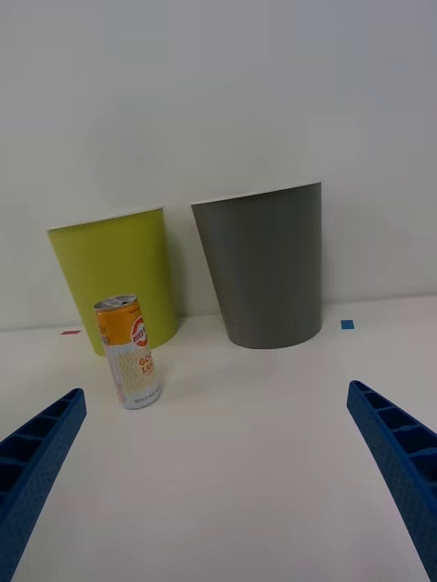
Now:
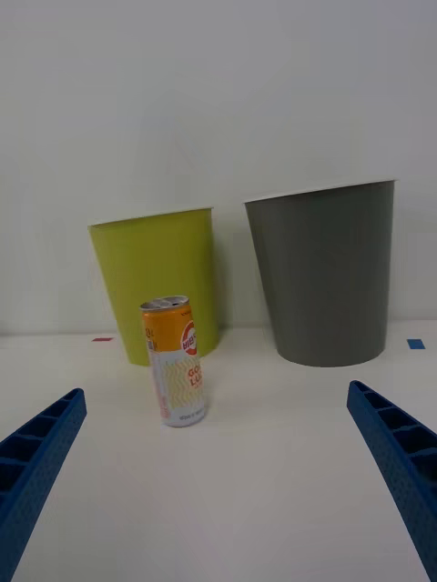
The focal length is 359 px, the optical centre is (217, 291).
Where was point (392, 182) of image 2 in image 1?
[320, 184]
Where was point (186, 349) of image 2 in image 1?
[136, 342]
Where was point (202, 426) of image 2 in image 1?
[155, 407]
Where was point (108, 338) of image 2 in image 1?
[76, 331]
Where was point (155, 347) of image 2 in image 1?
[108, 342]
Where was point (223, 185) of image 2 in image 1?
[175, 184]
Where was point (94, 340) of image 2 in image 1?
[62, 333]
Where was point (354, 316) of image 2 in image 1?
[289, 303]
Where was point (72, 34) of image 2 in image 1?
[19, 36]
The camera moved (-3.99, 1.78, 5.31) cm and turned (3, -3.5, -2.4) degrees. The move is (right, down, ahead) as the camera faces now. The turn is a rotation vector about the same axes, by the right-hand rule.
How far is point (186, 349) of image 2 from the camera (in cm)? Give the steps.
Match in image 1: (136, 342)
Lens distortion: small
With the camera's turn undone = (136, 342) rotated by (-3, 3.5, 2.4) degrees = (156, 358)
Parallax in x = 156 − 186 = -30 px
Pixels from centre = 156 − 217 = -61 px
Depth = (focal length × move right − pixels from centre × move ahead) ÷ parallax = (359 × (-3.99) − (-61) × 5.31) ÷ (-30) = (-1432.41 − (-323.91)) ÷ (-30) = -1108.5 ÷ (-30) = 37.0 cm
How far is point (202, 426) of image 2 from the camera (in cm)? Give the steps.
Match in image 1: (155, 407)
Lens distortion: small
With the camera's turn undone = (155, 407) rotated by (-3, 3.5, 2.4) degrees = (171, 425)
Parallax in x = 171 − 202 = -31 px
Pixels from centre = 171 − 217 = -46 px
Depth = (focal length × move right − pixels from centre × move ahead) ÷ parallax = (359 × (-3.99) − (-46) × 5.31) ÷ (-31) = (-1432.41 − (-244.26)) ÷ (-31) = -1188.15 ÷ (-31) = 38.3 cm
